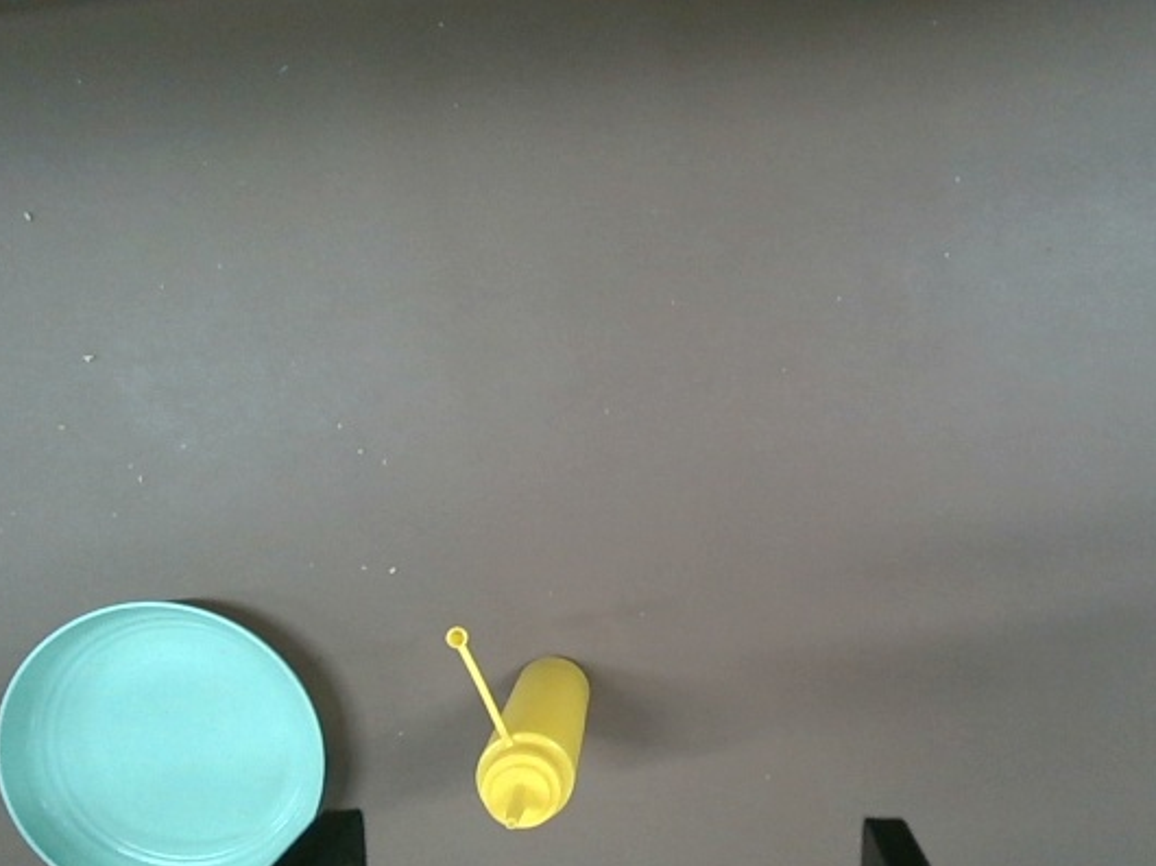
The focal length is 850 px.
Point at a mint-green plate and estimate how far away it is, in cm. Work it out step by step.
Position in the image: (160, 740)
Edge pixels: (48, 862), (265, 644)
Span in pixels = sqrt((265 - 48)^2 + (862 - 644)^2) = 308 px
Physical span: about 19.3 cm
Distance from the camera = focal length * physical span / span in pixels = 850 * 19.3 / 308 = 53.3 cm
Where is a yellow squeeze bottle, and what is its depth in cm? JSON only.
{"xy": [528, 766], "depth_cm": 40.3}
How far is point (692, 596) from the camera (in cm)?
54.2
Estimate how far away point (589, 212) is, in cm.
51.3
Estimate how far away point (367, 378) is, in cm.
52.0
